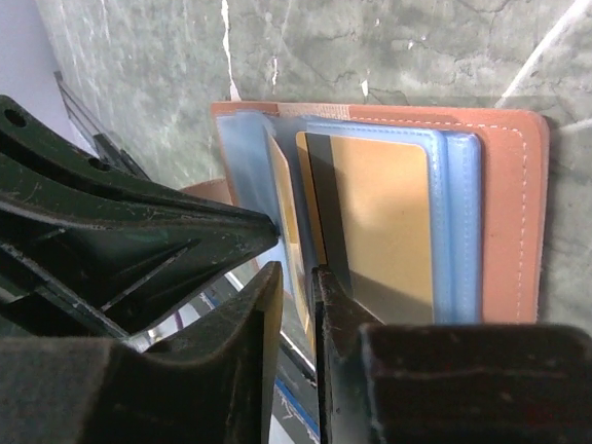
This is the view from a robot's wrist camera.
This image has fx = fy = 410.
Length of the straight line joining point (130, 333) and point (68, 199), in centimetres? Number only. 6.7
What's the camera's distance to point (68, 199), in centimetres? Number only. 14.6
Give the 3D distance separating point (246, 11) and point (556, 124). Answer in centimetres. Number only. 12.2
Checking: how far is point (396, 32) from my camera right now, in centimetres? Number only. 10.4
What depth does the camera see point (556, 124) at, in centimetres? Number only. 8.1
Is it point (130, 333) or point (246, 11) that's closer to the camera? point (246, 11)
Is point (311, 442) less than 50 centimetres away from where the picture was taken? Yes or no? yes
